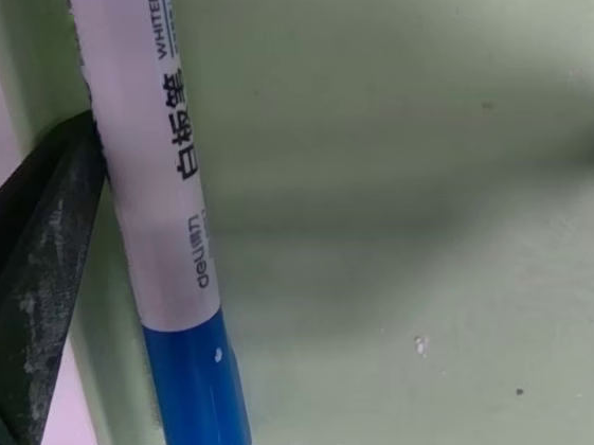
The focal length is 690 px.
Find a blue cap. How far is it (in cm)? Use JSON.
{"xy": [196, 374], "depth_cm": 12.9}
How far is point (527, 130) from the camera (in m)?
0.129
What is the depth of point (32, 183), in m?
0.100
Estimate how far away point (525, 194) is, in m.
0.134
